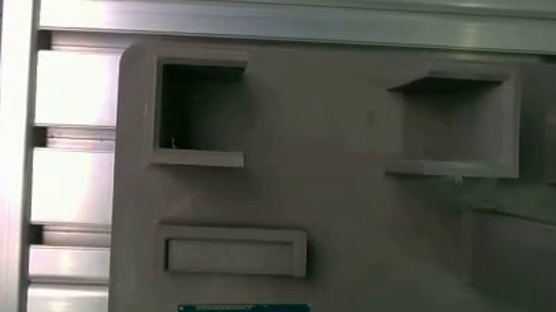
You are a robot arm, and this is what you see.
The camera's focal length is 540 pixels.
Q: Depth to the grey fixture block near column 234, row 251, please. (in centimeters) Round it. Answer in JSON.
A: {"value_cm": 21}
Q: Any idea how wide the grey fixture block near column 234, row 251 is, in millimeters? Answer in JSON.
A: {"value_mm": 18}
